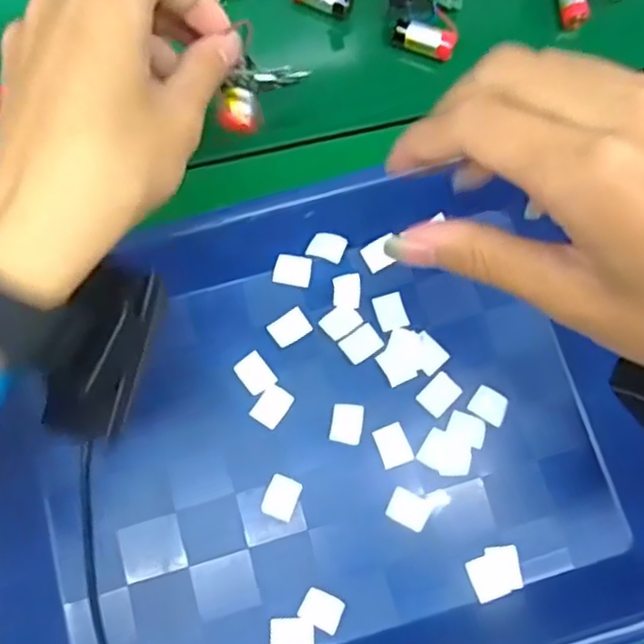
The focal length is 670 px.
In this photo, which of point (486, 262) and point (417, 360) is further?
point (417, 360)

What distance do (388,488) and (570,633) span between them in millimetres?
116

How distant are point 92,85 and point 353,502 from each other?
0.744ft

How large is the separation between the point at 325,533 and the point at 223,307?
13.0cm

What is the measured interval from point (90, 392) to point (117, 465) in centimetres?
11.4

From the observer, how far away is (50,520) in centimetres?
32.5

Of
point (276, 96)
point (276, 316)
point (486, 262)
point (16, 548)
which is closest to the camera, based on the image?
point (486, 262)

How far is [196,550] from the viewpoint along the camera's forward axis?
333 millimetres

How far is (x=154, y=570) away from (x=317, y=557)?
0.265 feet

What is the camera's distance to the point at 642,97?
17.7 cm

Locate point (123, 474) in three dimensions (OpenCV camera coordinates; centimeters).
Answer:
(-10.1, 7.7, 34.0)

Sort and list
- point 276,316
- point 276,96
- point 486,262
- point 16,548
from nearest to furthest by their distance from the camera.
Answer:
point 486,262
point 16,548
point 276,316
point 276,96

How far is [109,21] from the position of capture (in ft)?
0.729

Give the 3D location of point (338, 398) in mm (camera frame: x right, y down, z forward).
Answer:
(9, 40, 351)

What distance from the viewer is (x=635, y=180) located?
0.557 ft

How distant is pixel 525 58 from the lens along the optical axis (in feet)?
0.659

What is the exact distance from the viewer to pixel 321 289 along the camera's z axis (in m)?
0.364

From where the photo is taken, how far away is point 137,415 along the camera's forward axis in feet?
1.140

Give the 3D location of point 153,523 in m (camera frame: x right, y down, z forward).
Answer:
(-0.085, 0.101, 0.336)

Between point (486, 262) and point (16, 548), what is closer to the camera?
point (486, 262)

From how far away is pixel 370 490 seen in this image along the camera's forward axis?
1.114ft

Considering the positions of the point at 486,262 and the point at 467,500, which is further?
the point at 467,500
